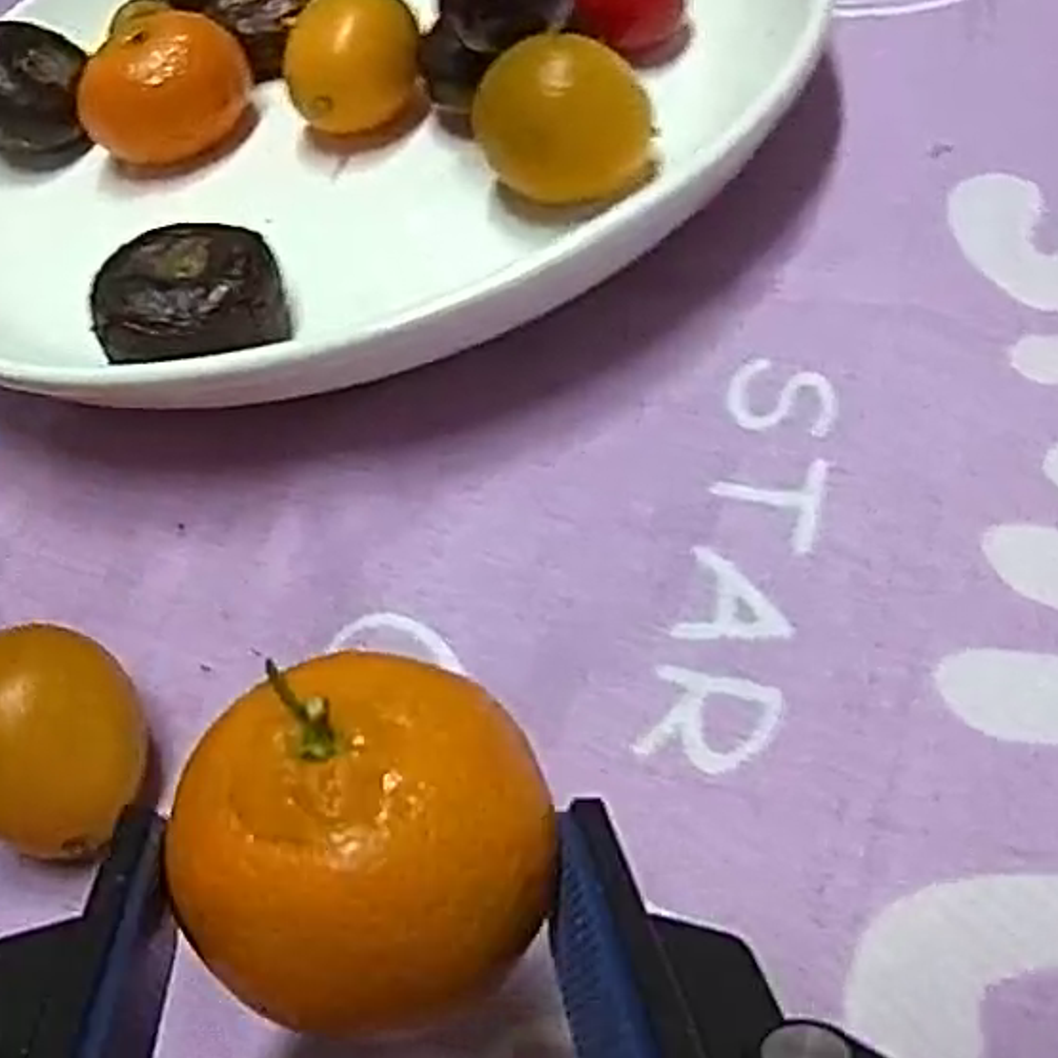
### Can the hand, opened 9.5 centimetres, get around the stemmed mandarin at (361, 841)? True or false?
True

